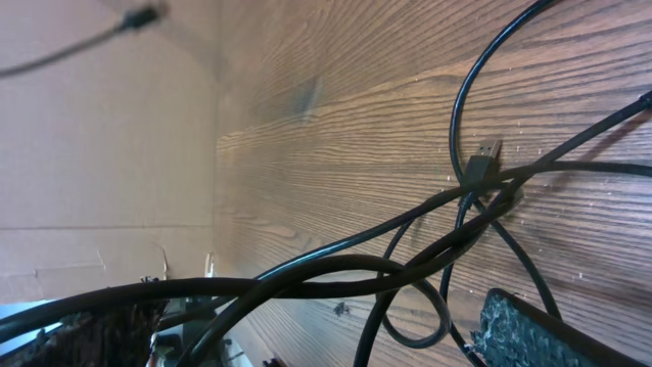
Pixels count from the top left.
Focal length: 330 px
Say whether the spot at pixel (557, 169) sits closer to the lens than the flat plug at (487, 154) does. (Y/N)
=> Y.
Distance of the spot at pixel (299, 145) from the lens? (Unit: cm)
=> Roughly 45.0cm.
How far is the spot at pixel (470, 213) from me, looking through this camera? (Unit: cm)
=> Roughly 23.0cm.
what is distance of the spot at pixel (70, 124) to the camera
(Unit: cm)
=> Roughly 67.9cm.
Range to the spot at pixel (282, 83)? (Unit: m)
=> Roughly 0.505m.
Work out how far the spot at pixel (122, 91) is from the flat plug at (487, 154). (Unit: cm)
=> Roughly 78.0cm.
